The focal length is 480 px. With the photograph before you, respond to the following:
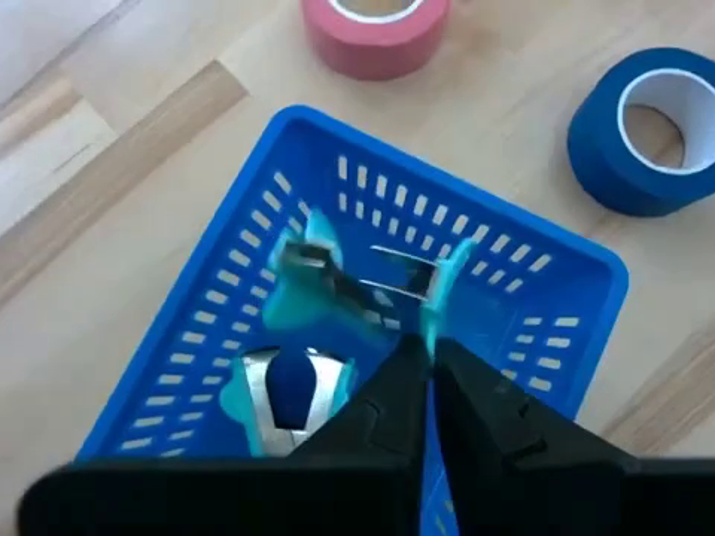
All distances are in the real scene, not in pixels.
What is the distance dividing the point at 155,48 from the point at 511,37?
7.12 inches

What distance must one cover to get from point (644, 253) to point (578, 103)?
0.271ft

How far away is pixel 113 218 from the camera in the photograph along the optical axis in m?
0.234

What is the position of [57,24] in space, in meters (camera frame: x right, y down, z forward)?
(-0.150, -0.122, 0.250)

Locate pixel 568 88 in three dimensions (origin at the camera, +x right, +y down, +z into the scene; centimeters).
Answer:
(10.8, -9.2, 24.0)

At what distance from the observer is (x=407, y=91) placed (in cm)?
24.1

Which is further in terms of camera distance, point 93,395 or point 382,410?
point 93,395

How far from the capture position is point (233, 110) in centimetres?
24.1

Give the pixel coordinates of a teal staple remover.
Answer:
(362, 286)

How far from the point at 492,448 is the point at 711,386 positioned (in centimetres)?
21.5

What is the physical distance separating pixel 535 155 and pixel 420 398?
0.193m

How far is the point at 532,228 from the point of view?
0.160 meters

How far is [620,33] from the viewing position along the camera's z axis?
0.802ft

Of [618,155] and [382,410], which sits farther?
[618,155]

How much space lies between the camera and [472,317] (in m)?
0.213

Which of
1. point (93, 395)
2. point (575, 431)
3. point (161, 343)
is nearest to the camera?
point (575, 431)

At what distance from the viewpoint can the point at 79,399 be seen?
0.220 m

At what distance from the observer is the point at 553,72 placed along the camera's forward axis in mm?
242
